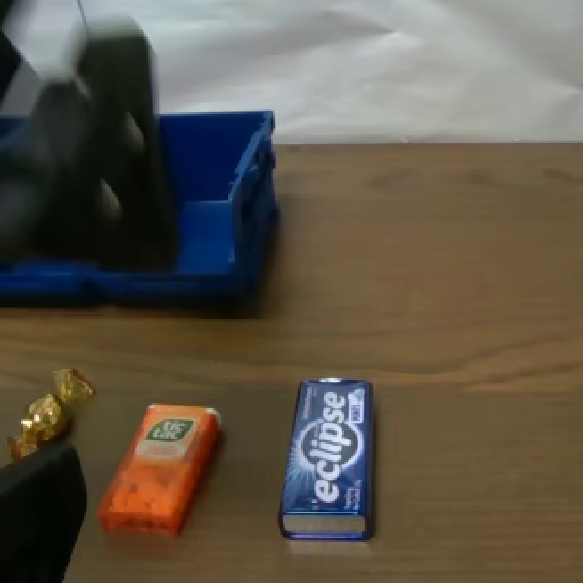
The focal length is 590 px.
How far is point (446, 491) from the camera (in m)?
0.278
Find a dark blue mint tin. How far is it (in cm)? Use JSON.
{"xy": [325, 509], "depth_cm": 24.7}
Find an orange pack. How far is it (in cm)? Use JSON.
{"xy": [147, 501], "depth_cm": 26.0}
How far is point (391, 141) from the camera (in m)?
0.605
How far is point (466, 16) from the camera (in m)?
0.533
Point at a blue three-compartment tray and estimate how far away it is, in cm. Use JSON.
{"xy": [214, 143], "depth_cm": 48.3}
